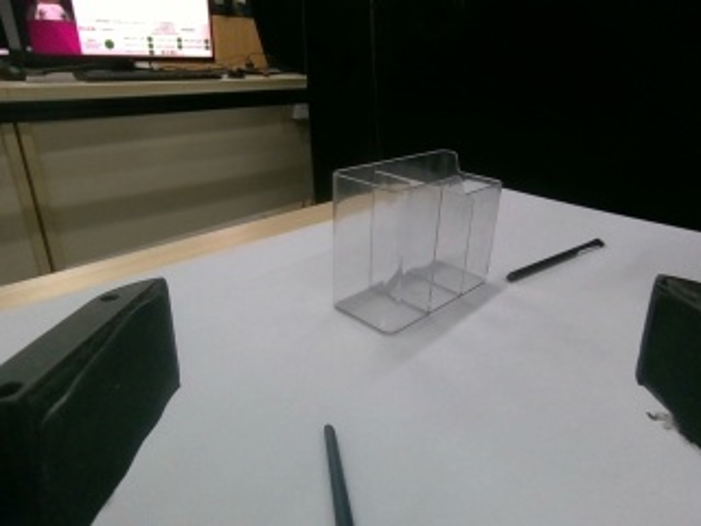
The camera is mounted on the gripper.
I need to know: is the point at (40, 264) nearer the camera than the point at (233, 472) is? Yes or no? no
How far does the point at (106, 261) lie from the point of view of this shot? ~46.4 centimeters
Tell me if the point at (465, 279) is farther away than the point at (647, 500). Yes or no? yes
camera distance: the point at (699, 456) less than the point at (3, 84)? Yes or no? yes
